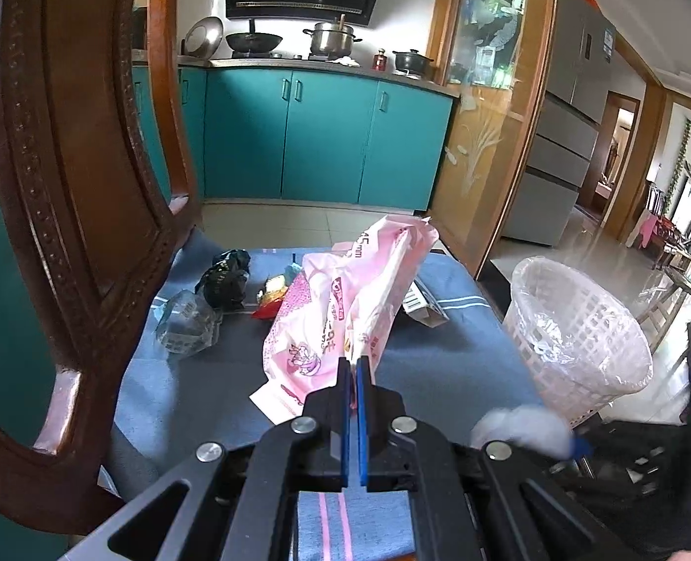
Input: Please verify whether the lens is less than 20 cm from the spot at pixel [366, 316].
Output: Yes
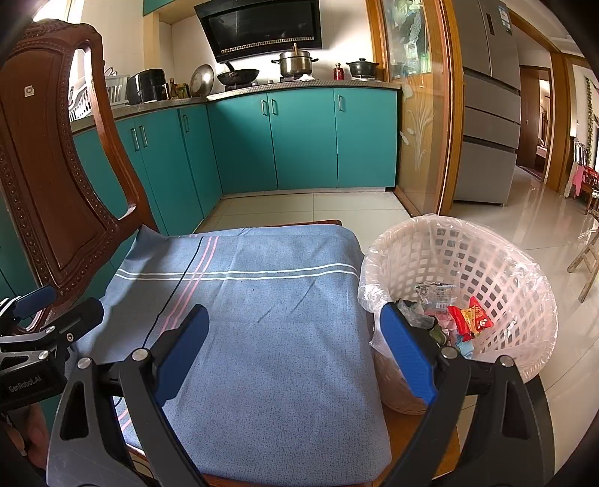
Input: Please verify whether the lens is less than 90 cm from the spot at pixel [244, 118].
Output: No
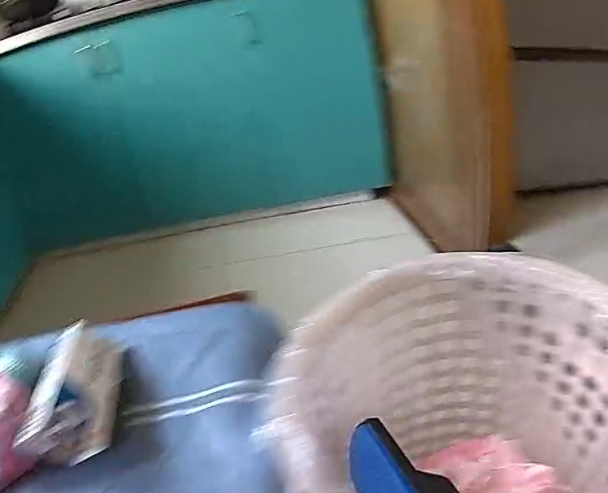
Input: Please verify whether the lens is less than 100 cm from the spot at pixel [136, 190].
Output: No
